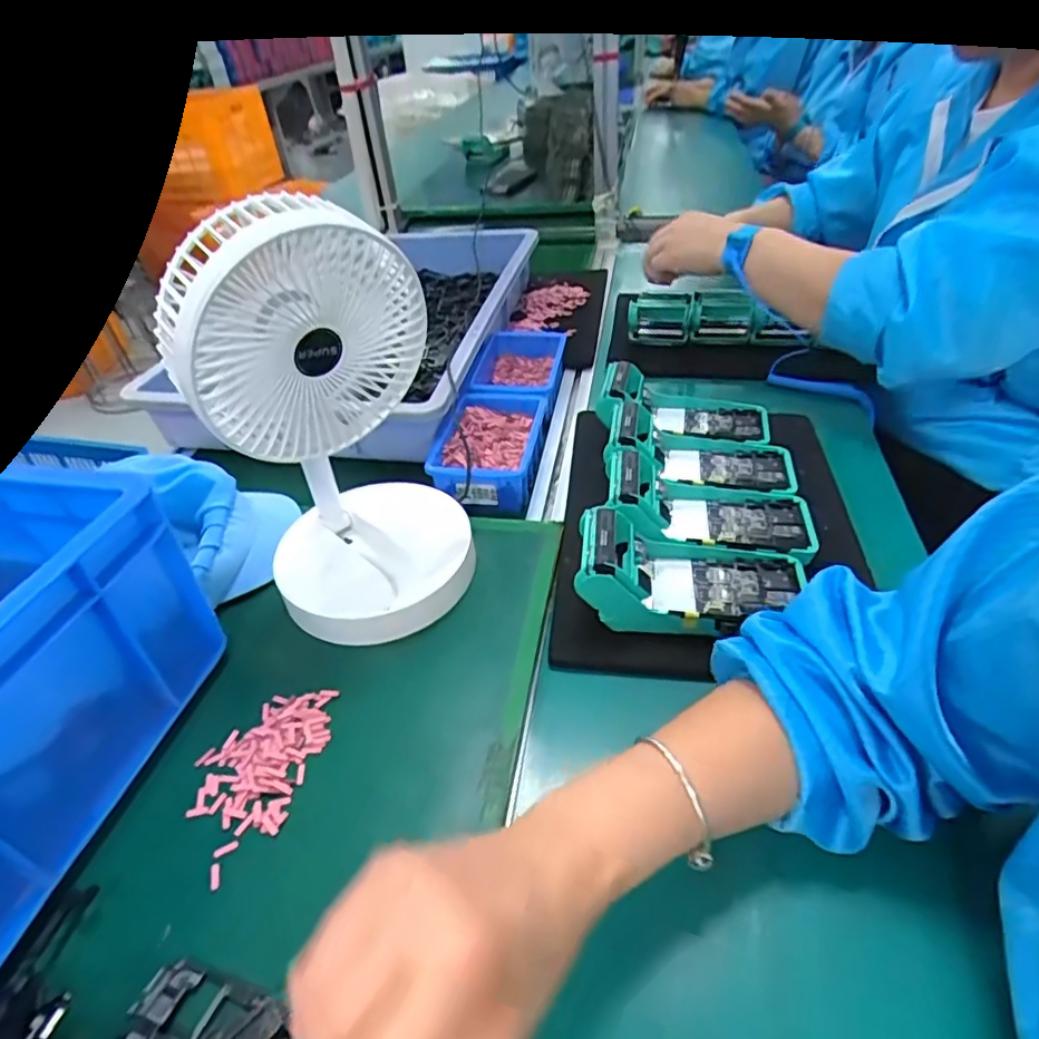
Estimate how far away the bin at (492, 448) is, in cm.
63.4
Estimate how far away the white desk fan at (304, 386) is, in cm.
42.4
